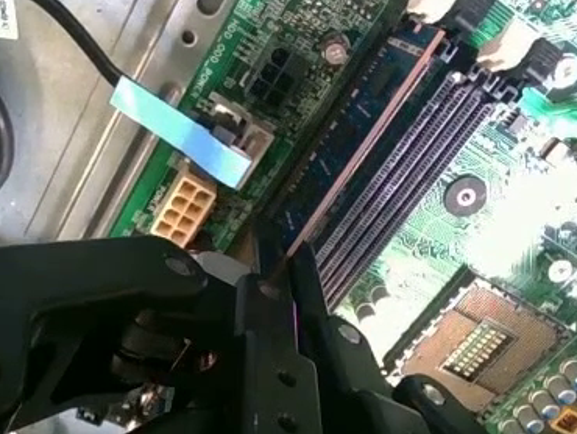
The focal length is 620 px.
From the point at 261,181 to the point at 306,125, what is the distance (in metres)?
0.019

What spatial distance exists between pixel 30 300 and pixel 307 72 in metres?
0.096

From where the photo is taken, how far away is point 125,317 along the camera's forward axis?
9.9 centimetres

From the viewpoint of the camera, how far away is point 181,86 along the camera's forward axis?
0.540ft

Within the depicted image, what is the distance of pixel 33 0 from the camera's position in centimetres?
14.3

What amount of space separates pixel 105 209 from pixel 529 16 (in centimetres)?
12.2

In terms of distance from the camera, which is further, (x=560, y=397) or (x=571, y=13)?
(x=560, y=397)

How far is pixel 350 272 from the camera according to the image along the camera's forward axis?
0.176 m

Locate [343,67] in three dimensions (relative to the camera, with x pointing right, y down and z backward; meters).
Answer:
(0.013, -0.036, -0.157)

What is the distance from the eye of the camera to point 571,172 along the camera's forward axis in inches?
6.93

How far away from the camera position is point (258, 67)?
15.0 cm

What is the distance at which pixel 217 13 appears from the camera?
0.158 metres

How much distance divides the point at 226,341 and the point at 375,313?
91 millimetres

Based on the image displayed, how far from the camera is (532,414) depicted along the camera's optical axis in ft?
0.677

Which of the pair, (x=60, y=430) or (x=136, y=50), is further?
(x=60, y=430)

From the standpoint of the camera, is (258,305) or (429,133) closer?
(258,305)

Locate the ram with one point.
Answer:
(364,158)

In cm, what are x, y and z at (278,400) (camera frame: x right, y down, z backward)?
(-0.1, 2.6, -8.4)
